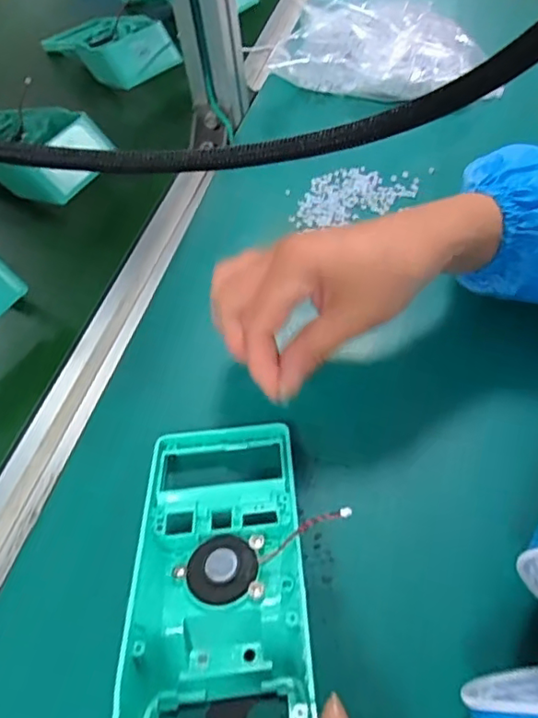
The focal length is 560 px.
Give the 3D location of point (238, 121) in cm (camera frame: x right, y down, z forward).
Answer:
(-3.0, -23.0, 51.5)

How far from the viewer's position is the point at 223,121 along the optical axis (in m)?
0.495

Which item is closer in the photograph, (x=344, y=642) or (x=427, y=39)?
(x=344, y=642)

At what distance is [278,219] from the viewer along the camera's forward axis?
0.459 m

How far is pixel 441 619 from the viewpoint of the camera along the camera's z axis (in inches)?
12.33

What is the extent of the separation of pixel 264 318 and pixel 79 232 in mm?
273

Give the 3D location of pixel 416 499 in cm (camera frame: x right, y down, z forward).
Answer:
(8.7, 7.9, 34.5)

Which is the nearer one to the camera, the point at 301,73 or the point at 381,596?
the point at 381,596

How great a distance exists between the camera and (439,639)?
1.012 ft

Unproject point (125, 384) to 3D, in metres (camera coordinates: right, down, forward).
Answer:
(-0.095, 0.013, 0.395)

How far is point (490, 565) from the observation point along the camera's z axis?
32.3cm

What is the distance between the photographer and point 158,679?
0.299 meters

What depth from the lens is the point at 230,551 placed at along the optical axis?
31.0 centimetres

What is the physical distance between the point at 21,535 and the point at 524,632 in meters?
0.271

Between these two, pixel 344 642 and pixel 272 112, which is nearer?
pixel 344 642

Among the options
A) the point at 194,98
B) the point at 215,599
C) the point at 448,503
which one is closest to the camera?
the point at 215,599

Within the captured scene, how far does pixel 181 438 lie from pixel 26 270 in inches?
8.31

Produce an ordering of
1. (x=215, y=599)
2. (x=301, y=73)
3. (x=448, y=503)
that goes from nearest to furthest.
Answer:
1. (x=215, y=599)
2. (x=448, y=503)
3. (x=301, y=73)

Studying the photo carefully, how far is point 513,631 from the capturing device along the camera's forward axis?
0.306 meters

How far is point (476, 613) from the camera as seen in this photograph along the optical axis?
313 millimetres

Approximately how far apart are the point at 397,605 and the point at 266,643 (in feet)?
0.230

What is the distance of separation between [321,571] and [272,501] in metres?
0.044

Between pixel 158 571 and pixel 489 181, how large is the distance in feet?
0.938
